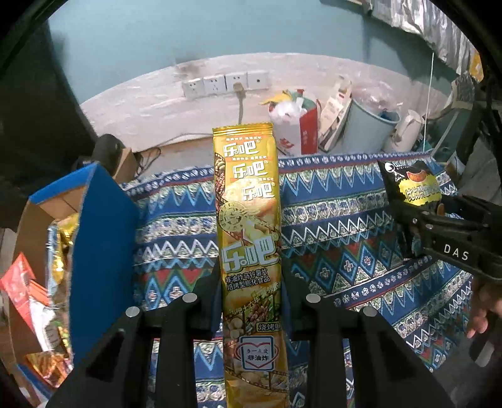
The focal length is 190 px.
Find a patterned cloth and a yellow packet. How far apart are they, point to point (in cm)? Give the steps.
Patterned cloth: at (339, 235), depth ≈ 24.5 cm
Yellow packet: at (246, 170), depth ≈ 10.9 cm
Offset across the image ≈ 13.8 cm
Depth offset = 24.5 − 10.9 = 13.6 cm
Distance = √(offset across the image² + depth offset²) = √(13.8² + 13.6²) = 19.4 cm
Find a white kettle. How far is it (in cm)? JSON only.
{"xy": [401, 141], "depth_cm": 75.9}
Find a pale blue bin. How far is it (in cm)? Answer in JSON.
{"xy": [366, 132], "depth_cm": 63.9}
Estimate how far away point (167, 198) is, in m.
0.25
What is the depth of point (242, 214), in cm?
10.3
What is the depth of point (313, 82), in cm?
64.6
